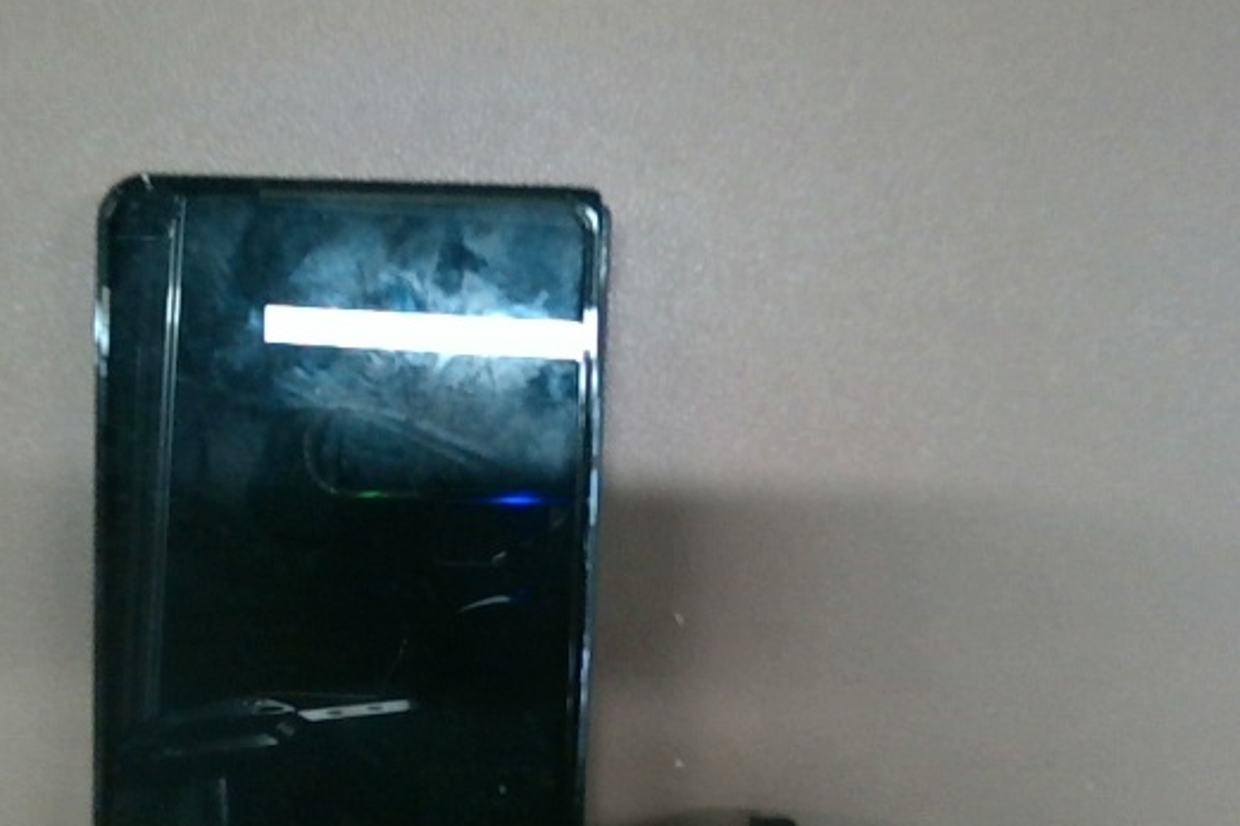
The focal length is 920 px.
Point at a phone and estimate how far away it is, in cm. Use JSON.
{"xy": [353, 370], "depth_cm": 12.7}
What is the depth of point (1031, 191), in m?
0.135
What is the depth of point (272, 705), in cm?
13.3
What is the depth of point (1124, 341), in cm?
13.6
